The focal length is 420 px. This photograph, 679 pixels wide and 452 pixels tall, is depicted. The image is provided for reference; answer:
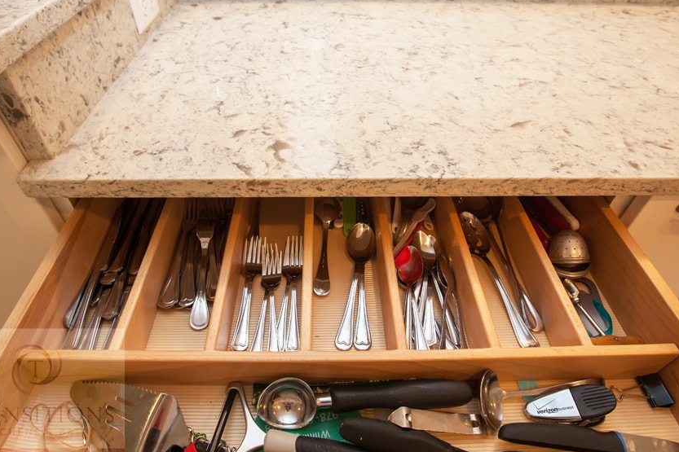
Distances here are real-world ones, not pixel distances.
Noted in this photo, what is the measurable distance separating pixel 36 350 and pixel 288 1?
100cm

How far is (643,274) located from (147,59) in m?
1.01

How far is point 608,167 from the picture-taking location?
65 cm

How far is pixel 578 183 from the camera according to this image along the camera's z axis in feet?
2.09

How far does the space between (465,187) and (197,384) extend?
509mm

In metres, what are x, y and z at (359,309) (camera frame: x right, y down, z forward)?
(0.04, 0.15, 0.75)

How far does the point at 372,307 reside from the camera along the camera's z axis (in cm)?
77

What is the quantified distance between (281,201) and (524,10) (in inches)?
32.3

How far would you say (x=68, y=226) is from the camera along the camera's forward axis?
0.67 meters

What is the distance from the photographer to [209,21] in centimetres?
101

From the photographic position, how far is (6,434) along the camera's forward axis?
1.85 ft

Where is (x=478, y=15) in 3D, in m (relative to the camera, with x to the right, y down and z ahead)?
(0.36, -0.55, 1.06)

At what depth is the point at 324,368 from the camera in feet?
2.00

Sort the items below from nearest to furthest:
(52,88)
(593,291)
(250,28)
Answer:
(52,88) → (593,291) → (250,28)

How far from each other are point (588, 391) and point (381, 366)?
0.30 metres

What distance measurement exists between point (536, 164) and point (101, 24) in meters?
0.81

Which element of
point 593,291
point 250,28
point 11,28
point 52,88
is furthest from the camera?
point 250,28

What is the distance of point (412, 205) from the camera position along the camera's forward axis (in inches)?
35.7

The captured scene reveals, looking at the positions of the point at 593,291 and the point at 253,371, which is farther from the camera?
the point at 593,291

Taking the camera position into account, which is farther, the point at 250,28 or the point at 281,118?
the point at 250,28

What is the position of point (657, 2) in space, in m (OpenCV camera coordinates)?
(0.87, -0.62, 1.14)

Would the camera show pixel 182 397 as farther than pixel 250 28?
No

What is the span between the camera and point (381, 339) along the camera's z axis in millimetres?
728
